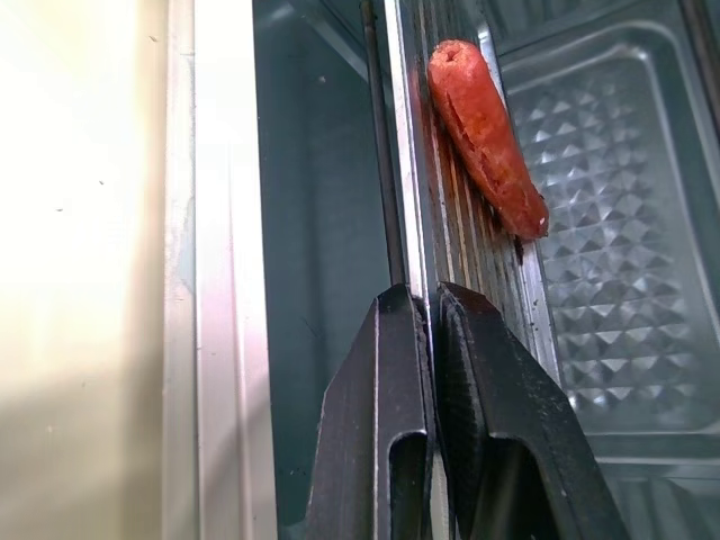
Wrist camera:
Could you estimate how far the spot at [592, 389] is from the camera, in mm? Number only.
220
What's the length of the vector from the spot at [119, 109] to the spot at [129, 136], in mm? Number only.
9
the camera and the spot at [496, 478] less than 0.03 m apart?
no
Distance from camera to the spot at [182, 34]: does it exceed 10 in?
no
